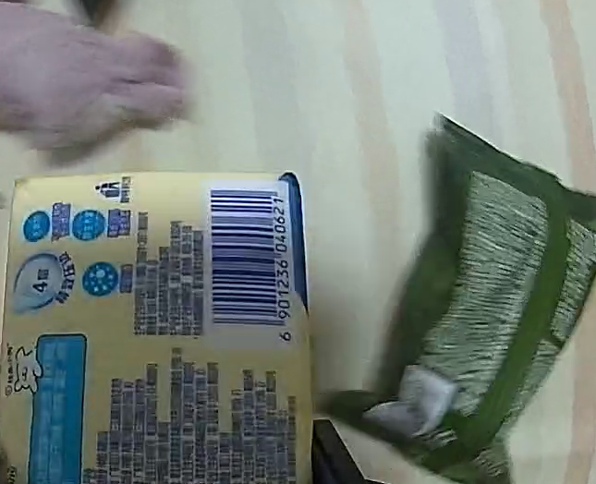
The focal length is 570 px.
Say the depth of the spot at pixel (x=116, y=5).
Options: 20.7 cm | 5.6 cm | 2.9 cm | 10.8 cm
20.7 cm
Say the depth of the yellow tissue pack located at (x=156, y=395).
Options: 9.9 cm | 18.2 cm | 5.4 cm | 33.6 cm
9.9 cm
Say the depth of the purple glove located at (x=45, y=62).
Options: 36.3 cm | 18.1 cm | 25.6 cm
18.1 cm
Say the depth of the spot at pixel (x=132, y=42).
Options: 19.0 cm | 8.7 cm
19.0 cm
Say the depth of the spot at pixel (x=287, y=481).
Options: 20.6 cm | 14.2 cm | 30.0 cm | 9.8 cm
9.8 cm
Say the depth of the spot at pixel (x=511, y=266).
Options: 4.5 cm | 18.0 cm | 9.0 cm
18.0 cm
